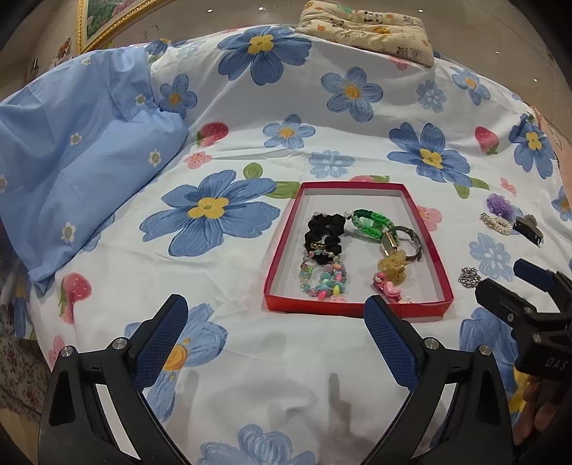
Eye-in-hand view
farther from camera (pixel (420, 317) vs pixel (266, 190)) ... Pixel (266, 190)
depth reading for pixel (274, 352) ... 15.9 centimetres
pixel (401, 177) observed depth ... 42.5 centimetres
